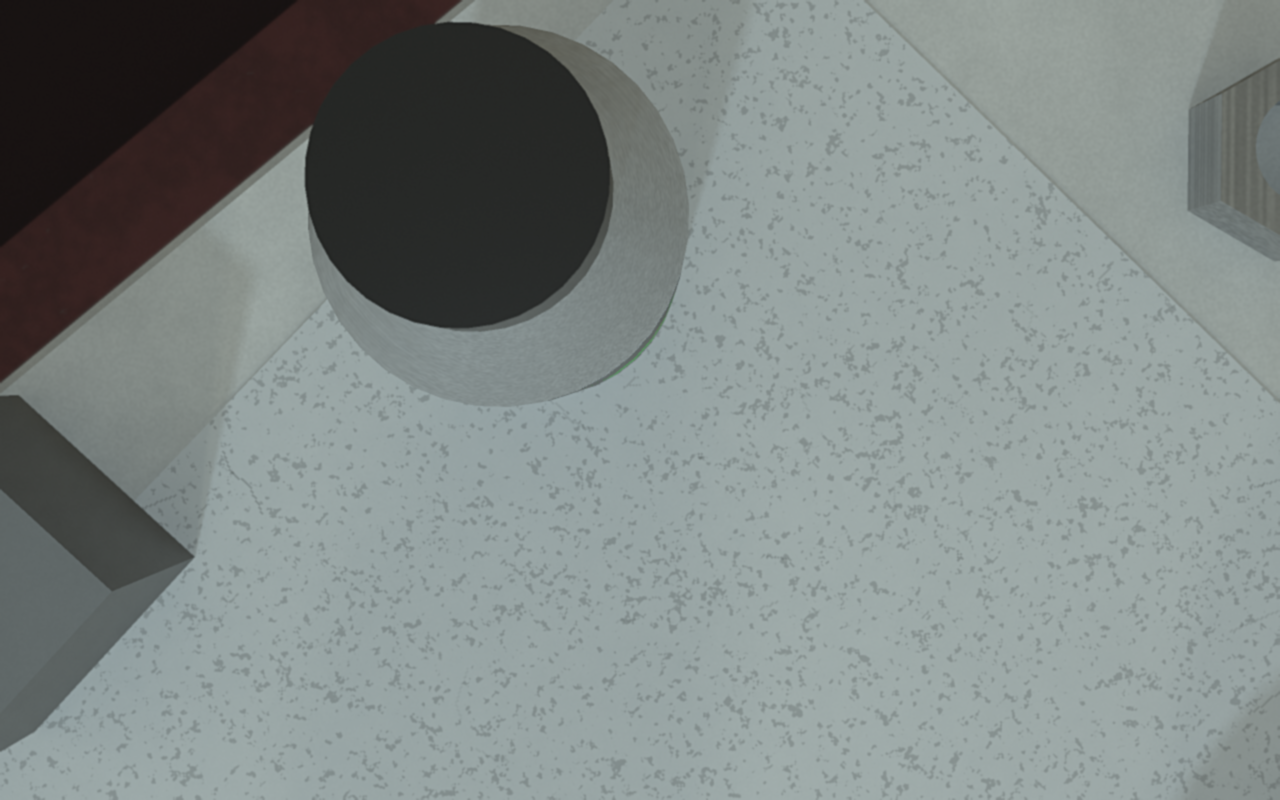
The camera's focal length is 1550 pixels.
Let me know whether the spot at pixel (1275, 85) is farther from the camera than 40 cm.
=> No.
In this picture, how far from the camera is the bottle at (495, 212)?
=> 15.1 cm.
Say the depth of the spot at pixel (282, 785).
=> 28.7 cm.
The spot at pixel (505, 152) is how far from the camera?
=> 15.1 cm.
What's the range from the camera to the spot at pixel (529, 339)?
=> 17.4 cm.
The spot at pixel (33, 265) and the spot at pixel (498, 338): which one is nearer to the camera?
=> The spot at pixel (498, 338).
